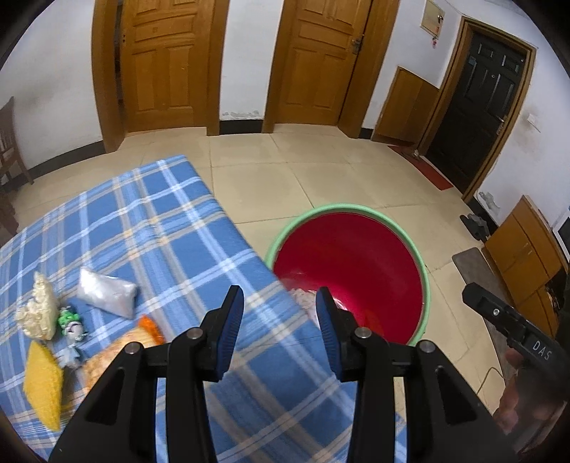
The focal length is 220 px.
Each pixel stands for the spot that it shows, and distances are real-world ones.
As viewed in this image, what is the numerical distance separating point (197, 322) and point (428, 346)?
175 millimetres

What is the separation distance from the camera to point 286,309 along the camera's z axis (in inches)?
7.66

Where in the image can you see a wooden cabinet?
(523, 249)

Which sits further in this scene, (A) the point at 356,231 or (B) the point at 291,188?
(B) the point at 291,188

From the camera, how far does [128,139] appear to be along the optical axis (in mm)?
1406

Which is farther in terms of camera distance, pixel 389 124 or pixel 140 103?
pixel 389 124

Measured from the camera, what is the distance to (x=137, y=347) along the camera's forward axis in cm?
6.2

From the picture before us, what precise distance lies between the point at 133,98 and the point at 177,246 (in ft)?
6.370

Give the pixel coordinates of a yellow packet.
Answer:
(42, 385)

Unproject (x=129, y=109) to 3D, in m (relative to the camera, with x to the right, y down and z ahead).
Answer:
(-1.324, -1.096, 1.312)

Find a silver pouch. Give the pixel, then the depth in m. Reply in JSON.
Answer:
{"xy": [107, 292], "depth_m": 0.145}

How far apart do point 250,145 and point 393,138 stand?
1634 mm

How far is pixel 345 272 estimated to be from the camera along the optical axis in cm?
44.1

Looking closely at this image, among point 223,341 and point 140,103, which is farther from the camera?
point 140,103

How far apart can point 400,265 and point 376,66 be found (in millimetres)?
1960

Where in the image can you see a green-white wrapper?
(71,322)

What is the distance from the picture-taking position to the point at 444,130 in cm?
182.2

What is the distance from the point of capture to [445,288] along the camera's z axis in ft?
3.022

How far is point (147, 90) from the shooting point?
4.131ft

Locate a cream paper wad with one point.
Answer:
(37, 310)

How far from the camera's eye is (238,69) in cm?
118.7

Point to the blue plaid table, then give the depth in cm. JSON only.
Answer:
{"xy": [160, 221], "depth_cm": 23.9}

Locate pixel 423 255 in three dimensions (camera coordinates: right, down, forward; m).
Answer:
(0.797, 0.114, 1.049)
